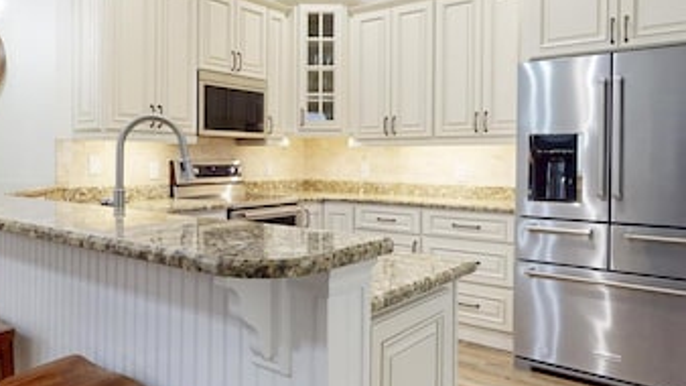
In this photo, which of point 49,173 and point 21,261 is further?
point 49,173

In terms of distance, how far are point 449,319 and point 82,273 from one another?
3.34ft

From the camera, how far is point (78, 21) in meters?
3.37

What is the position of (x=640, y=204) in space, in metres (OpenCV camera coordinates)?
(1.43, 0.04, 3.28)

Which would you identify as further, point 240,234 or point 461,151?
point 461,151

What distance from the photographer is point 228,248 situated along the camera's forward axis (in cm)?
103

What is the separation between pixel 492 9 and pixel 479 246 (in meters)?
1.60

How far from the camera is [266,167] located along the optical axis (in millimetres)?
5093

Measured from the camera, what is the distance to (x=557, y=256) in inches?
138

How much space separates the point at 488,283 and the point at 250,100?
2.08m

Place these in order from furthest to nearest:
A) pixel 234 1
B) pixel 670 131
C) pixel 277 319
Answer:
pixel 234 1
pixel 670 131
pixel 277 319

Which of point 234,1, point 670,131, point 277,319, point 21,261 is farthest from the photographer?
point 234,1

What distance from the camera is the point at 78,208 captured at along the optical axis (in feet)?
5.38

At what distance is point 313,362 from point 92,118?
8.84 feet

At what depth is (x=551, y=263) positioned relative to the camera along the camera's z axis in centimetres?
352

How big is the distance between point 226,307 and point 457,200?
3.42 meters

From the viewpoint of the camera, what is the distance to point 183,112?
3863 mm

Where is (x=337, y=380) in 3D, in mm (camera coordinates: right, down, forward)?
(-18, 353, 1156)

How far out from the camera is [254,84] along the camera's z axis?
4.47 metres

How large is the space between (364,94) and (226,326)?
362 centimetres

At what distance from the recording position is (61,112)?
3397 mm

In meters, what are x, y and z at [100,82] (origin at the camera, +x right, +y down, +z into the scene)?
(-1.44, -0.66, 3.29)

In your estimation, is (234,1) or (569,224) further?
(234,1)
